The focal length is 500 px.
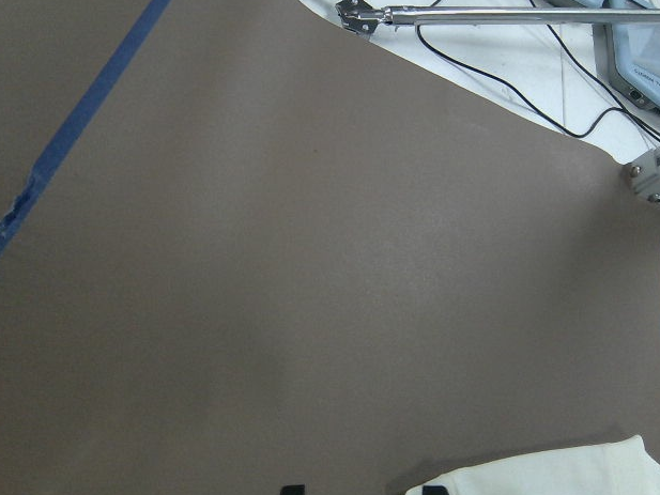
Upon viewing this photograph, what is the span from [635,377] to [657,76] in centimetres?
53.8

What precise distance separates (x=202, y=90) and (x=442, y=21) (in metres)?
0.351

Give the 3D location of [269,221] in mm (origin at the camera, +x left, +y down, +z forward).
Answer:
(33, -14, 269)

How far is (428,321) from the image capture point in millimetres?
277

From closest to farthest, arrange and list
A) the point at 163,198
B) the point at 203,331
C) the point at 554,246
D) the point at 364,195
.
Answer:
the point at 203,331
the point at 163,198
the point at 364,195
the point at 554,246

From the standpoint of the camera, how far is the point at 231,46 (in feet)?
1.030

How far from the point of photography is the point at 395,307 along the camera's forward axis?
27.3cm

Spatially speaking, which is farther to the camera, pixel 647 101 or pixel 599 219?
pixel 647 101

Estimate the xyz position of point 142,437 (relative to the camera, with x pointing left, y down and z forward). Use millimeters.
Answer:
(76, 78, 203)

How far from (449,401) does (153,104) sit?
22.7 cm

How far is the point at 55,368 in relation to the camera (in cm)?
20.3

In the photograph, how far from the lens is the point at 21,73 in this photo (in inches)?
10.05

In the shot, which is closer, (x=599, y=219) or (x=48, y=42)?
(x=48, y=42)

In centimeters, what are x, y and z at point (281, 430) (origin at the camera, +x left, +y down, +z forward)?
(2.2, 8.2, 22.4)

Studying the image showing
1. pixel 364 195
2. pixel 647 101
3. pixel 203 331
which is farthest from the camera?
pixel 647 101

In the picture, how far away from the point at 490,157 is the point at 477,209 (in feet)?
0.165

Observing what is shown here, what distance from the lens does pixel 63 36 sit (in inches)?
10.77

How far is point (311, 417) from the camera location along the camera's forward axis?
0.758 ft

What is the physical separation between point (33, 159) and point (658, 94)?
2.373 feet

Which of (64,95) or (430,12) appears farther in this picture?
(430,12)

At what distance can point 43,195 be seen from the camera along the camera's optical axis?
23.2 cm

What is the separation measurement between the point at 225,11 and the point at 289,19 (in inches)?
1.75

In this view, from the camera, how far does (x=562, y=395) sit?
287 millimetres
